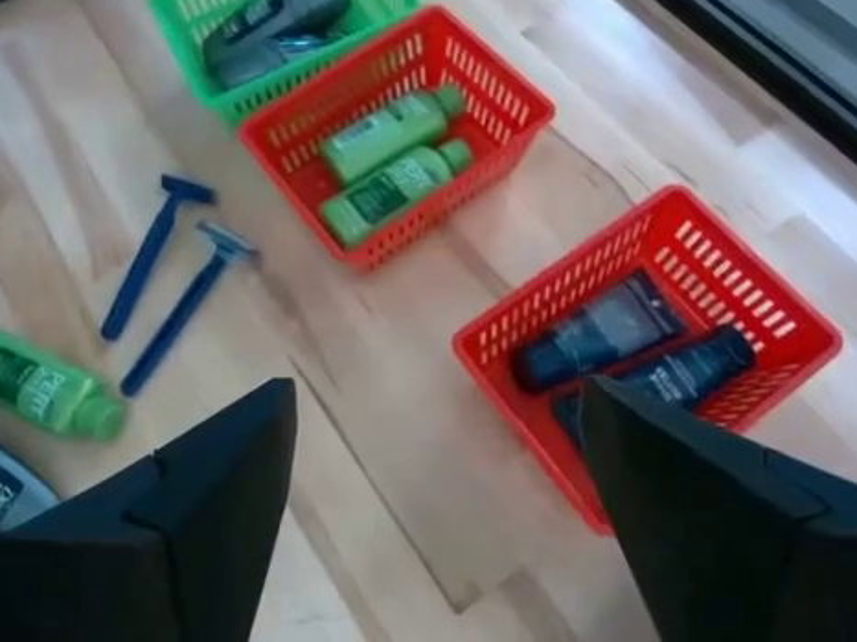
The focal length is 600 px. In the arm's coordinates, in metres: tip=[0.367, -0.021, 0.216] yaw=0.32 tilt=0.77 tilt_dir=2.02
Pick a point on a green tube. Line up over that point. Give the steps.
Green tube: at (56, 394)
Spot straight below the gripper: (470, 509)
Error right in the image: about -0.223 m
Error up in the image: about 0.059 m
Image right, in the arm's axes = (cos(yaw), sin(yaw)) = (cos(0.32), sin(0.32)) = (0.949, 0.315)
Image up, in the arm's axes = (-sin(yaw), cos(yaw)) = (-0.315, 0.949)
Move = error right * image right + error up * image up = -0.223 * (0.949, 0.315) + 0.059 * (-0.315, 0.949) = (-0.230, -0.014) m
Target = tip + move = (0.367, -0.021) + (-0.230, -0.014) = (0.137, -0.035) m
Distance to move = sqrt((-0.230)^2 + (-0.014)^2) = 0.230 m
Lined up before the move (within 0.02 m)? 0.230 >= 0.02, so no
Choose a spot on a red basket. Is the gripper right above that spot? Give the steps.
Red basket: at (427, 54)
Spot straight below the gripper: (470, 509)
Error right in the image: about -0.013 m
Error up in the image: about 0.281 m
Image right, in the arm's axes = (cos(yaw), sin(yaw)) = (cos(0.32), sin(0.32)) = (0.949, 0.315)
Image up, in the arm's axes = (-sin(yaw), cos(yaw)) = (-0.315, 0.949)
Move = error right * image right + error up * image up = -0.013 * (0.949, 0.315) + 0.281 * (-0.315, 0.949) = (-0.101, 0.263) m
Target = tip + move = (0.367, -0.021) + (-0.101, 0.263) = (0.266, 0.242) m
Distance to move = sqrt((-0.101)^2 + 0.263^2) = 0.282 m
Lined up (within 0.02 m)? 0.282 >= 0.02, so no
